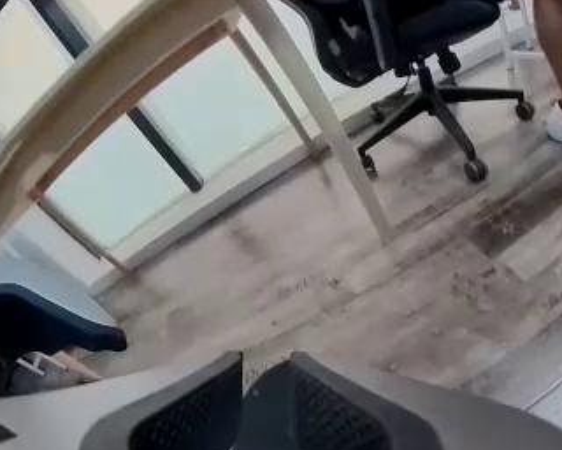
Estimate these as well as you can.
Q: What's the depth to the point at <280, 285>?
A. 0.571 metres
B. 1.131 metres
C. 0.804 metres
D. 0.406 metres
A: C
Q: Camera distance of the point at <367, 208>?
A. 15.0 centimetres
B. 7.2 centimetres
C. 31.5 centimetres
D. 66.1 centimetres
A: D
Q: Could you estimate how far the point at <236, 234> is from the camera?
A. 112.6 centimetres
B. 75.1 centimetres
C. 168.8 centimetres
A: A
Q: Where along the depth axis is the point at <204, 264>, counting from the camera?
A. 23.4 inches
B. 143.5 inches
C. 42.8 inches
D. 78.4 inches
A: C
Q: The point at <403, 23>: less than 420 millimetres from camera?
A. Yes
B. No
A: B
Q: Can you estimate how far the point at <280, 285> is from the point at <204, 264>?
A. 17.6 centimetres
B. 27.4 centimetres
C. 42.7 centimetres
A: C
